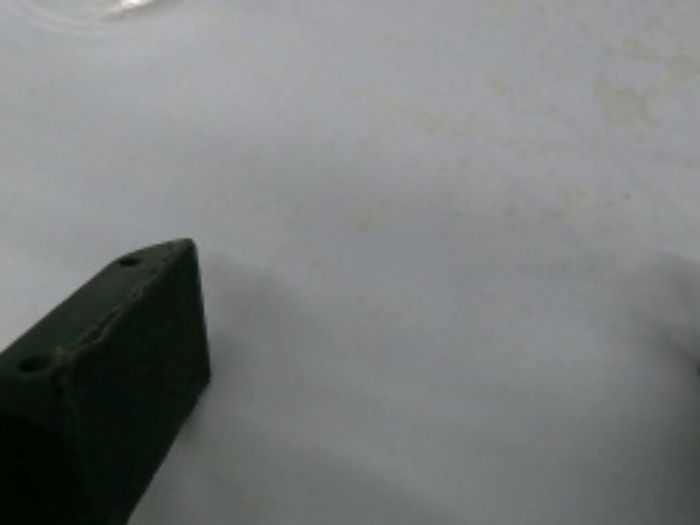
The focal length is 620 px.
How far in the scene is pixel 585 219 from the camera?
0.113m

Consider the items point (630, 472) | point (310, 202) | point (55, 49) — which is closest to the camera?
point (630, 472)

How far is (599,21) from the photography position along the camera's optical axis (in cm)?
13.5

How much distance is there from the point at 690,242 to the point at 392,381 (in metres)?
0.061

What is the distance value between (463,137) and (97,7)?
8.8 cm

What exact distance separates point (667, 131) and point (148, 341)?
0.106m

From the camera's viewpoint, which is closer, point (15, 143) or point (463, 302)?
point (463, 302)

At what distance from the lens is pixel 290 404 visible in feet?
0.330

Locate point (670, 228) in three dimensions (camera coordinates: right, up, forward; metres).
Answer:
(0.060, 0.006, 0.111)

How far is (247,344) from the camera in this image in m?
0.106

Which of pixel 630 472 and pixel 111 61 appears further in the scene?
pixel 111 61

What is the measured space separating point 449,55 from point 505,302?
58mm

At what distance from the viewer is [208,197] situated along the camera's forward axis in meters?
0.119

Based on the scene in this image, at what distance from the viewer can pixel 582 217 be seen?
4.44 inches

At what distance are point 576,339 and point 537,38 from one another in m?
0.070

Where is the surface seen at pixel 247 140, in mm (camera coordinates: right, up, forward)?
(-20, 24, 124)

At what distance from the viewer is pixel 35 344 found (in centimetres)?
6.3

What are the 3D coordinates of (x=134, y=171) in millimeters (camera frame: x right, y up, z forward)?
(-41, 18, 123)

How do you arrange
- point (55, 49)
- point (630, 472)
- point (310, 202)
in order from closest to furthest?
point (630, 472) < point (310, 202) < point (55, 49)

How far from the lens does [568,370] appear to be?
0.100m

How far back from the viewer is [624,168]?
0.117 m

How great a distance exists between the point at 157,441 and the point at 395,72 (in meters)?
0.089
